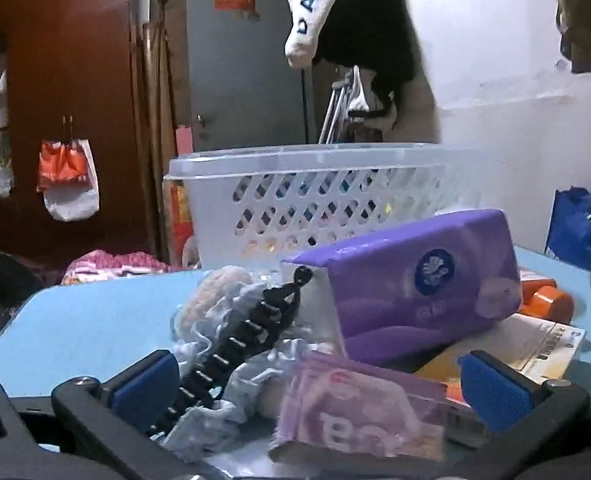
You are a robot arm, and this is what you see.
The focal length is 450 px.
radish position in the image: Not in frame
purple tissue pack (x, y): (415,283)
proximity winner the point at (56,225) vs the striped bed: Striped bed not visible
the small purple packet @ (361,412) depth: 167 mm
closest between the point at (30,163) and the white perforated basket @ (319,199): The white perforated basket @ (319,199)
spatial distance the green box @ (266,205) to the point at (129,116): Can't see any green box
